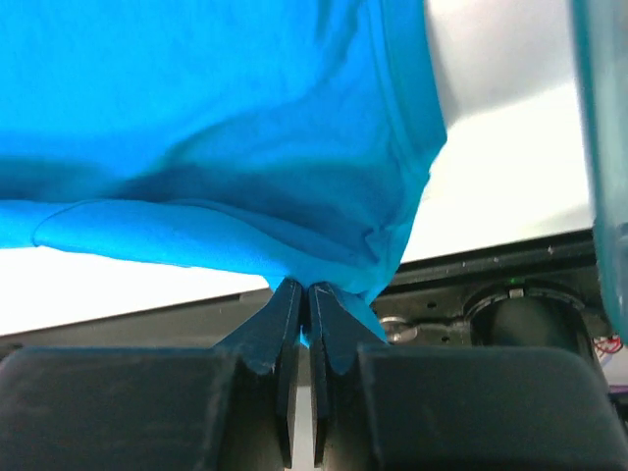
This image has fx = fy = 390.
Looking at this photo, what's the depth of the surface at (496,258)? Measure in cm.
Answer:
22.2
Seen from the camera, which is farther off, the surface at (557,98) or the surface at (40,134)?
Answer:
surface at (40,134)
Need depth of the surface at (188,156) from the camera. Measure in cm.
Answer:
19.9
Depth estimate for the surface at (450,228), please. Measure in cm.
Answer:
21.1
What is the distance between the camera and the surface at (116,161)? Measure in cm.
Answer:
20.8
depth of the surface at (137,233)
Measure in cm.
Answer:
20.1
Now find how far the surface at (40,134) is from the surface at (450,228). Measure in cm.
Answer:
22.8
